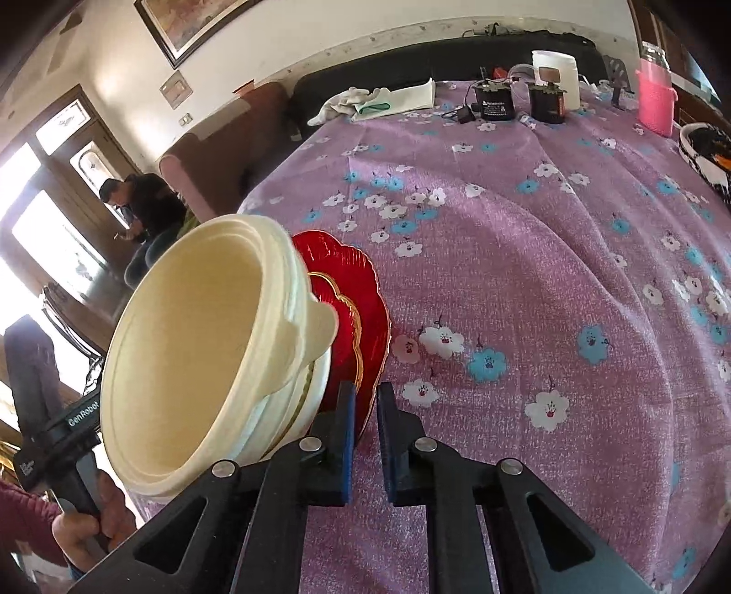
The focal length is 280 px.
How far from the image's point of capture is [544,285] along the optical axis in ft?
0.520

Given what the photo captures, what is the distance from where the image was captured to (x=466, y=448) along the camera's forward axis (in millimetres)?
125

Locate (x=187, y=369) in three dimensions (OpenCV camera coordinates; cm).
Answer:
(-11.0, 3.4, 15.1)

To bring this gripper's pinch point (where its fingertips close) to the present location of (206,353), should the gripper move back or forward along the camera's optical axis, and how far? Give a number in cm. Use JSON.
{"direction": "forward", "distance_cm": 2.6}

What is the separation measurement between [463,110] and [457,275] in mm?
334

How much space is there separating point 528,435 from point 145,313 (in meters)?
0.245

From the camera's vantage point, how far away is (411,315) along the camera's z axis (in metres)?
0.182

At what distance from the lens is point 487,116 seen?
0.317m

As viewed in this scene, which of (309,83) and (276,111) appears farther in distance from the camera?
(276,111)

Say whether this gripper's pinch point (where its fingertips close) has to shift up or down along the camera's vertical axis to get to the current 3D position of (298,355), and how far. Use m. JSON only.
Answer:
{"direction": "up", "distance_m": 0.024}

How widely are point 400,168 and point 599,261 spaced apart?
0.704ft

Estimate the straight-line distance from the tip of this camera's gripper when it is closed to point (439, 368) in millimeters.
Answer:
53

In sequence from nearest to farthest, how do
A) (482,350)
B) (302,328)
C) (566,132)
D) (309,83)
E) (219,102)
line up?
(302,328)
(482,350)
(566,132)
(309,83)
(219,102)

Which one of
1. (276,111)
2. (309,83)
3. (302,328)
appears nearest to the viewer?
(302,328)

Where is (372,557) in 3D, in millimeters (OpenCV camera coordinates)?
(6, 123, 104)

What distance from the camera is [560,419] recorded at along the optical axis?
0.113 meters

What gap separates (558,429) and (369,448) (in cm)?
10.3

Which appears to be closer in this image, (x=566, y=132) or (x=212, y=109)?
(x=566, y=132)

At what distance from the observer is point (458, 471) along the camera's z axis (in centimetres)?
6.4

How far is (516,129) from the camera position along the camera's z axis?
0.280 meters

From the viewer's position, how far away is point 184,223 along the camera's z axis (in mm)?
1582

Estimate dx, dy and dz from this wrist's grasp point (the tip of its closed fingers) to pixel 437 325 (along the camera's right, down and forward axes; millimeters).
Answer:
(47, -30, 43)

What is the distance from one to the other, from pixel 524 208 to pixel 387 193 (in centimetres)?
14.2

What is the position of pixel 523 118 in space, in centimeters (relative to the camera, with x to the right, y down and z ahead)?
(24.6, -29.8, 29.1)

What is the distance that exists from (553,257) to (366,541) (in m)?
0.207

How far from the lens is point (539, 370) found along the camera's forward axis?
0.436ft

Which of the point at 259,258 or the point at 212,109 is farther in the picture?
the point at 212,109
